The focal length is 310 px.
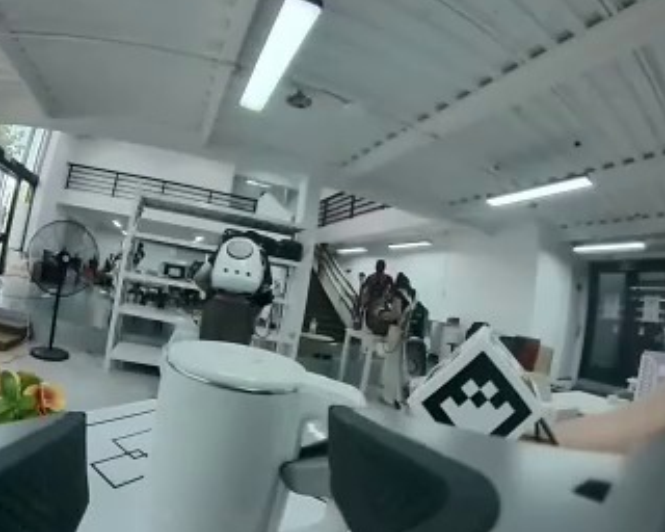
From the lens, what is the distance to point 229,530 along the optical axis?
0.651 ft

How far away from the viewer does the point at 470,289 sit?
18.588ft

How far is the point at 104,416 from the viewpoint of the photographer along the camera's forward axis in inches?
17.81

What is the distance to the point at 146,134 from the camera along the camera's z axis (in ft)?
9.94

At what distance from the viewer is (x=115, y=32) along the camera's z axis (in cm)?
165.2

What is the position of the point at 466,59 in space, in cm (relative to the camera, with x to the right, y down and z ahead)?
(106.0, -145.0, 213.2)

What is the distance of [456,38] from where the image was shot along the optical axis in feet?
6.38

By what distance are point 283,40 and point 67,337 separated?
3.77m

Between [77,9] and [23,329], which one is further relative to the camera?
[23,329]

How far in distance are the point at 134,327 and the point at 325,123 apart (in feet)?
11.08

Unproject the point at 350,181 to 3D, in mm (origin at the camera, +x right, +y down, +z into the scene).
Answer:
(269, -1147, 4390)

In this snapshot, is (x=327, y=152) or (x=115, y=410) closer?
(x=115, y=410)

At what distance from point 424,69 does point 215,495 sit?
2.81 metres

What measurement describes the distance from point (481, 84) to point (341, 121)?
1342mm

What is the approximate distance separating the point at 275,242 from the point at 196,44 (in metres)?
2.13

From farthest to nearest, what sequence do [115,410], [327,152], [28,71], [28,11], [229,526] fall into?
[327,152] → [28,71] → [28,11] → [115,410] → [229,526]

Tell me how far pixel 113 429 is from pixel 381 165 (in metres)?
3.75

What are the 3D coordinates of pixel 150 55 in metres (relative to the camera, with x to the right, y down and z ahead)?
(-1.343, -1.782, 1.978)

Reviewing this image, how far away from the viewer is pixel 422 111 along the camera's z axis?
2.87m

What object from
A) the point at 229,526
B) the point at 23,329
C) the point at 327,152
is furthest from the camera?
the point at 327,152

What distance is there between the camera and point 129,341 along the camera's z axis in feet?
9.82

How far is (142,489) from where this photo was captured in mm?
324

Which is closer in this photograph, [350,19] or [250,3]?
[250,3]
